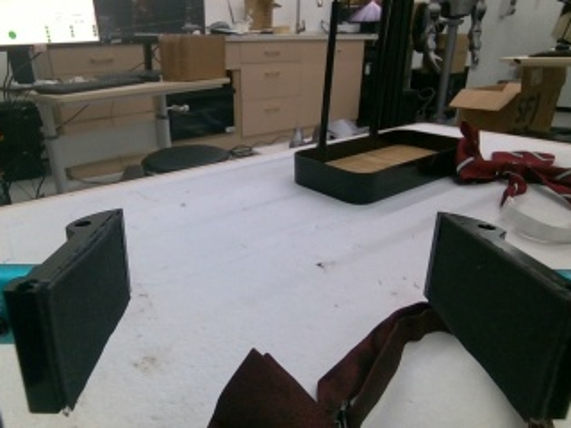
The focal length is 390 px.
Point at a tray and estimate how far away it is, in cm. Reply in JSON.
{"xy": [411, 164], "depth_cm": 36.9}
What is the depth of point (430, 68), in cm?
338.1
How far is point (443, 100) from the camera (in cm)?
334.6
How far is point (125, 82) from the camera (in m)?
1.526
